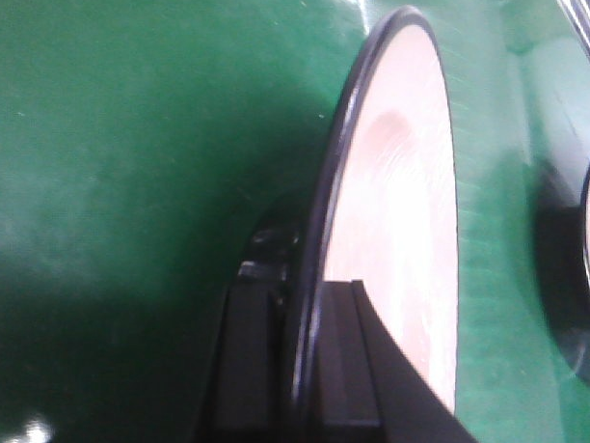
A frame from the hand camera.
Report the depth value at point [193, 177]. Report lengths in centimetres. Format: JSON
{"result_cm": 20.2}
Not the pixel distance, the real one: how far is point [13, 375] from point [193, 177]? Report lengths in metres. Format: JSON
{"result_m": 0.096}
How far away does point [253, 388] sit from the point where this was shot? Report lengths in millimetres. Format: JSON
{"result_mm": 76}
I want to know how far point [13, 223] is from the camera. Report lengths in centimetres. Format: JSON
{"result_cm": 16.9}
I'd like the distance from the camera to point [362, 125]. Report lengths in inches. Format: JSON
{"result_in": 6.1}
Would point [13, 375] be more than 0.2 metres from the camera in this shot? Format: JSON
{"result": false}
